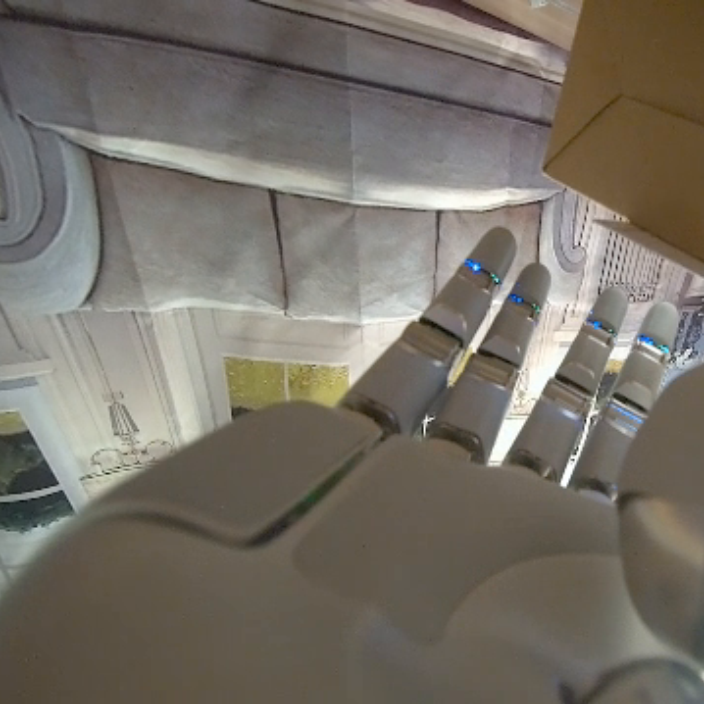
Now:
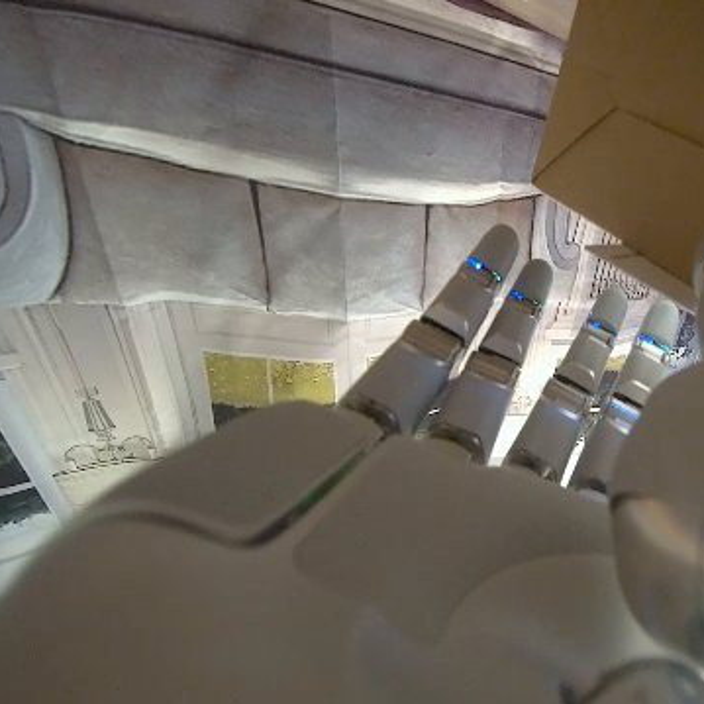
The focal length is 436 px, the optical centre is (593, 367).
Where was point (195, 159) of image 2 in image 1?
[218, 171]
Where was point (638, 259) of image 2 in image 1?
[643, 234]
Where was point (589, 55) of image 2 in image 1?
[595, 48]
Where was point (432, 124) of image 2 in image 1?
[442, 133]
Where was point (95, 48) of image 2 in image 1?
[127, 67]
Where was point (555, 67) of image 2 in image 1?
[560, 75]
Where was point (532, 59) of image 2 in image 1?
[537, 69]
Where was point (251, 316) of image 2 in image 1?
[270, 321]
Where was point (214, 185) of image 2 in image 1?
[236, 194]
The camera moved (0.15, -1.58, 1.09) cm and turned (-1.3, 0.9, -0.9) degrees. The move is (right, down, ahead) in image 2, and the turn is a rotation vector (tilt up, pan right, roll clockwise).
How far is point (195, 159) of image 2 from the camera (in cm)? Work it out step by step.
Match in image 1: (218, 171)
Lens distortion: small, but non-square pixels can throw off triangulation
Depth ≈ 45.8 cm
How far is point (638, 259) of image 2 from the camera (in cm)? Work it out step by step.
Match in image 1: (643, 234)
Lens distortion: small, but non-square pixels can throw off triangulation
Depth ≈ 16.3 cm
